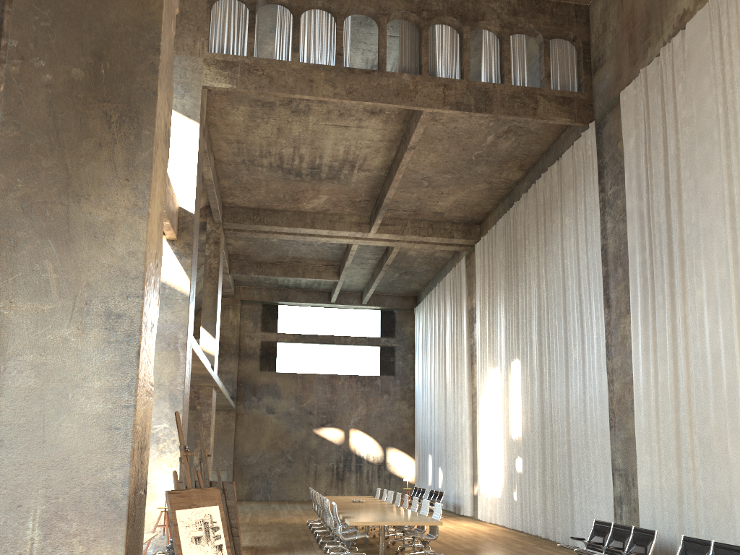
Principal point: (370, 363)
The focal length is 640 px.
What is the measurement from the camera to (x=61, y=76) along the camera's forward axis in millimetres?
4740

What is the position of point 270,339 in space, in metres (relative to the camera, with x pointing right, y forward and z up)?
(-4.45, 28.43, 1.08)

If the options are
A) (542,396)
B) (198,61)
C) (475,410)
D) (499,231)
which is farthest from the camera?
(475,410)

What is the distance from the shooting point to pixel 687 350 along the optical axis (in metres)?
9.73

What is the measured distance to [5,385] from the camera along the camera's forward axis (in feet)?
14.3

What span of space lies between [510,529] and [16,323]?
14.8 m

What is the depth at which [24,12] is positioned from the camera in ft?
15.7

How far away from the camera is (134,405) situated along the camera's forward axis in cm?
447

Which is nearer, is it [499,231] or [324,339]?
[499,231]

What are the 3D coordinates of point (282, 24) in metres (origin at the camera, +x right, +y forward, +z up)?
(-1.77, 12.88, 6.86)

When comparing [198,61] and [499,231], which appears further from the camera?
[499,231]

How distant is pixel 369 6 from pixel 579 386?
886 cm

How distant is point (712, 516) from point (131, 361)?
8282mm

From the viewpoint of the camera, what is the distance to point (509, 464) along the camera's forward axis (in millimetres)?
16817

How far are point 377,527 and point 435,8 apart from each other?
11805 millimetres

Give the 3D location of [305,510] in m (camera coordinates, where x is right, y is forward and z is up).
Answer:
(-2.29, 22.49, -5.21)

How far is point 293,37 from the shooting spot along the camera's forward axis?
12.5 m

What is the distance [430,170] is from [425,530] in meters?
9.48

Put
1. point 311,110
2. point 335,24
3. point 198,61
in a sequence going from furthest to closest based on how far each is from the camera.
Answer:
point 311,110 > point 335,24 > point 198,61

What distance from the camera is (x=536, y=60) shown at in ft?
53.5

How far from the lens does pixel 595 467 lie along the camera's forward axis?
1239 cm

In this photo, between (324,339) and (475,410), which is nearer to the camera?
(475,410)

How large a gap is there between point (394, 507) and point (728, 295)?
789cm
